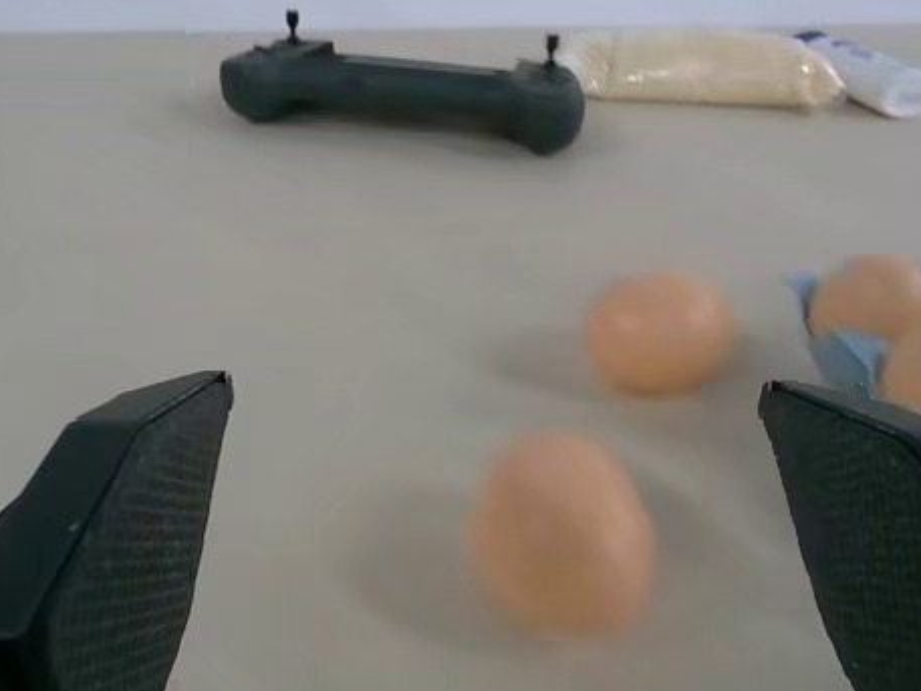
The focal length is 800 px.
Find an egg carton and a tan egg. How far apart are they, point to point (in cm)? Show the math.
Egg carton: at (849, 355), depth ≈ 23.4 cm
Tan egg: at (660, 331), depth ≈ 24.5 cm
Difference in the image plane ≈ 5.4 cm
Depth difference = 24.5 - 23.4 = 1.1 cm
Total distance = √(difference in the image plane² + depth difference²) = √(5.4² + 1.1²) = 5.5 cm
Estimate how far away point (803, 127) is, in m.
0.528
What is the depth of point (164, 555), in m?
0.078
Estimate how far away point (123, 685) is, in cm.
6.8
